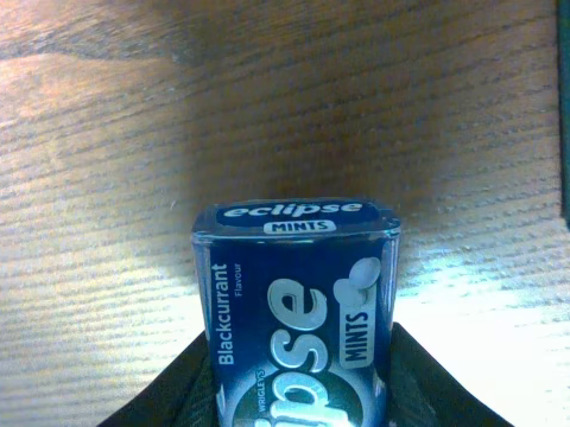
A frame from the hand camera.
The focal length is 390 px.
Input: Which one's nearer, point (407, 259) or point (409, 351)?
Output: point (409, 351)
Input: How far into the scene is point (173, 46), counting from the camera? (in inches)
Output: approximately 3.8in
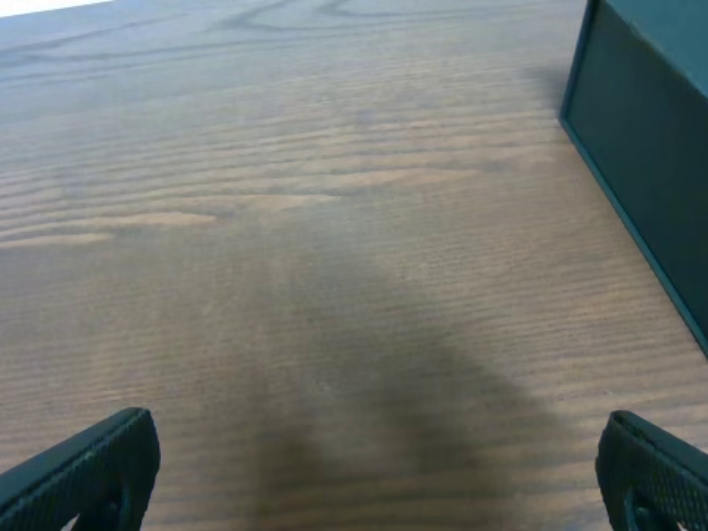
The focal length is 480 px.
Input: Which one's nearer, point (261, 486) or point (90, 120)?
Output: point (261, 486)
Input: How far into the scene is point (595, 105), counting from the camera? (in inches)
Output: approximately 10.3in
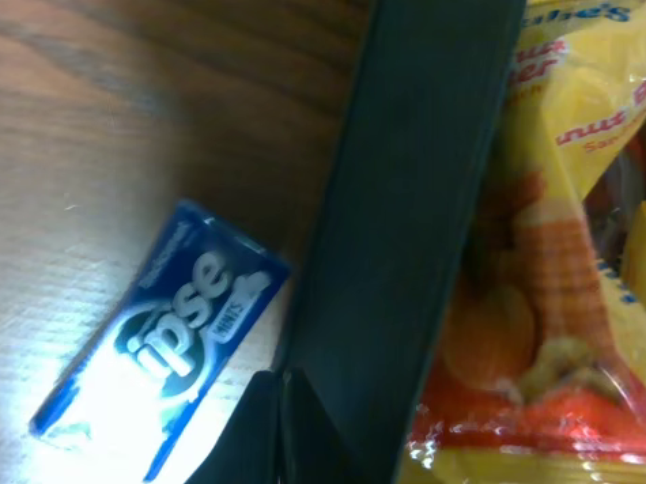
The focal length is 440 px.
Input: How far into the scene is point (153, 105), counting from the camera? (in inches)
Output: approximately 5.3in
